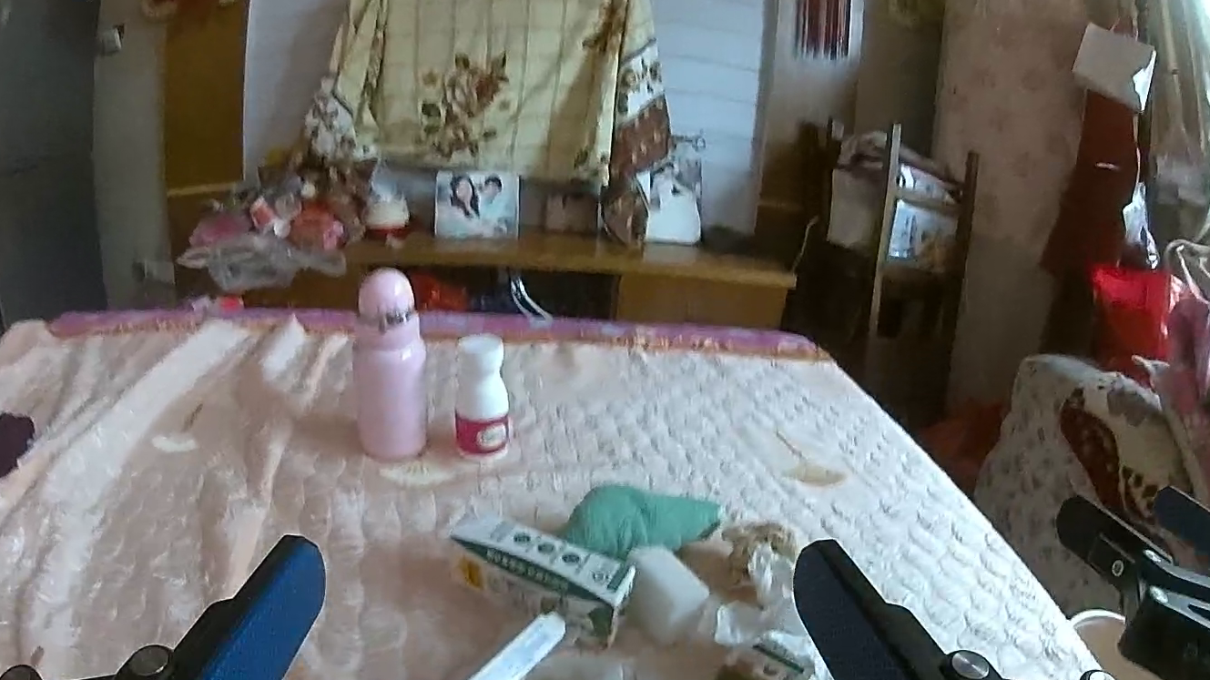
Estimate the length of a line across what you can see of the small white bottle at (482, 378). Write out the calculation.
Actual size ≈ 10.9 cm
Edge pixels: (482, 335), (482, 455)
Size in the image = 455 − 335 = 120 px
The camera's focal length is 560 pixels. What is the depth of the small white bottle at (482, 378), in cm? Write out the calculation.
Distance = focal length × actual size / size in the image = 560 × 10.9 / 120 = 50.9 cm
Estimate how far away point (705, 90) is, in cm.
161.8
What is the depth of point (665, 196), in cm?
174.5
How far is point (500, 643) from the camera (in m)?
0.330
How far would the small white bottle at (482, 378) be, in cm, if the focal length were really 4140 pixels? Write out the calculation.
Distance = focal length × actual size / size in the image = 4140 × 10.9 / 120 = 376.1 cm
